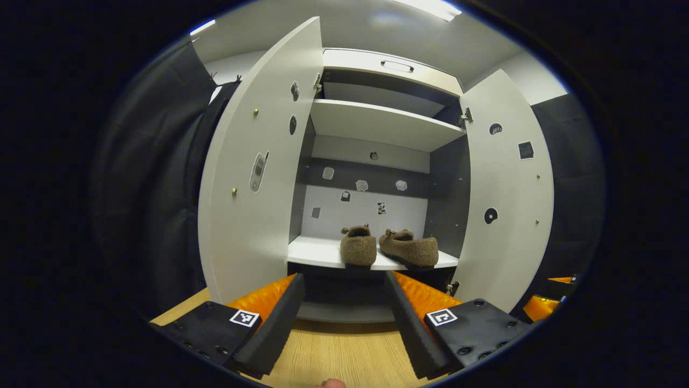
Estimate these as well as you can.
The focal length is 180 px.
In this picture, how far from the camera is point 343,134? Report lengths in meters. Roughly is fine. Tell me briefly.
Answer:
Point 343,134 appears at a camera distance of 0.64 m.
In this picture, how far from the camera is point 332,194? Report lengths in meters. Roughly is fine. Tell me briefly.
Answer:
Point 332,194 appears at a camera distance of 0.67 m.
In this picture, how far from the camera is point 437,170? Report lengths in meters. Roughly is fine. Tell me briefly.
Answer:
Point 437,170 appears at a camera distance of 0.61 m.
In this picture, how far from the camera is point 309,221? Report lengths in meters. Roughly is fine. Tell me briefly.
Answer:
Point 309,221 appears at a camera distance of 0.67 m.
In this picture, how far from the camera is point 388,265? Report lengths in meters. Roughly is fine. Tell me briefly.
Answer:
Point 388,265 appears at a camera distance of 0.38 m.
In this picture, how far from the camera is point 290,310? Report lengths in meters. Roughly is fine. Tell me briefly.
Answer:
Point 290,310 appears at a camera distance of 0.09 m.
